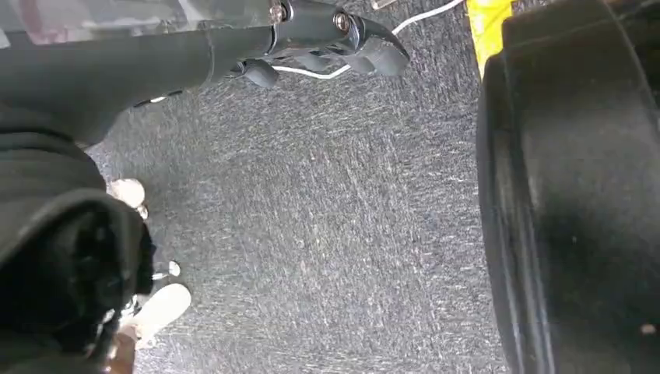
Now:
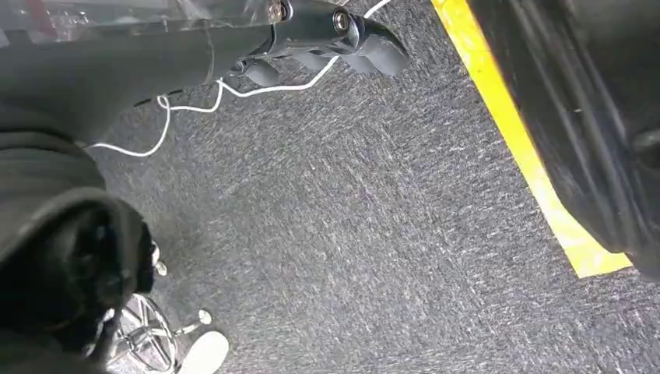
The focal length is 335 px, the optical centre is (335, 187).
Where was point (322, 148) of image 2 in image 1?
[326, 141]
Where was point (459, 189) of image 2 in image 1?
[446, 218]
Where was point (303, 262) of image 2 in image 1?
[280, 243]
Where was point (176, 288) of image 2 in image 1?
[152, 234]
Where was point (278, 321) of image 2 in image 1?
[242, 291]
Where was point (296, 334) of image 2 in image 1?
[257, 308]
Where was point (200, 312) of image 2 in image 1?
[171, 262]
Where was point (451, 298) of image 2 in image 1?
[411, 315]
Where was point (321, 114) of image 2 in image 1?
[333, 108]
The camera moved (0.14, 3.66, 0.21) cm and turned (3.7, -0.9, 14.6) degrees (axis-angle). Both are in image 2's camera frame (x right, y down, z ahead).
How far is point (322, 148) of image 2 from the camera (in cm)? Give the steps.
Match in image 1: (326, 141)
Lens distortion: small
Without the rotation = (326, 141) rotated by (-3.7, 0.9, -14.6) degrees = (323, 166)
Disparity in y = 166 − 148 = 18 px
Pixels from centre = 166 − 187 = -21 px
Depth = (focal length × move down − pixels from centre × move ahead) / disparity = (335 × 3.66 − (-21) × 0.21) / 18 = (1226.1 − (-4.41)) / 18 = 1230.51 / 18 = 68.4 cm
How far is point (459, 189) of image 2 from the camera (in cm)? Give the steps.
Match in image 1: (446, 218)
Lens distortion: small
Without the rotation = (446, 218) rotated by (-3.7, 0.9, -14.6) degrees = (459, 210)
Disparity in y = 210 − 189 = 21 px
Pixels from centre = 210 − 187 = 23 px
Depth = (focal length × move down − pixels from centre × move ahead) / disparity = (335 × 3.66 − 23 × 0.21) / 21 = (1226.1 − 4.83) / 21 = 1221.27 / 21 = 58.2 cm
